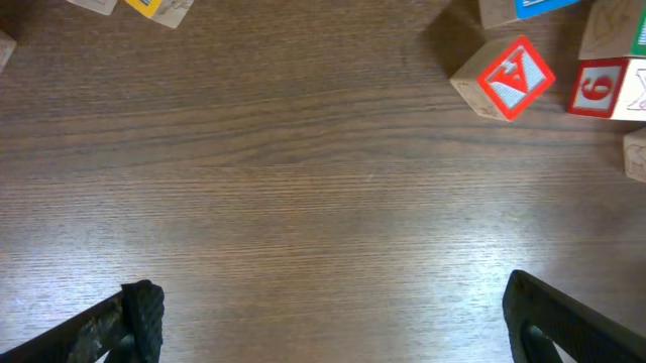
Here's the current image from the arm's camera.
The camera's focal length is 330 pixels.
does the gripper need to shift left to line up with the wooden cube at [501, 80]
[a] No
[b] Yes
[a] No
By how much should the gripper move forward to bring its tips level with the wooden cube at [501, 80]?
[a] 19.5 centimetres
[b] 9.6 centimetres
[b] 9.6 centimetres
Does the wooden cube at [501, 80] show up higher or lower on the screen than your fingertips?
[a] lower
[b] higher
[b] higher
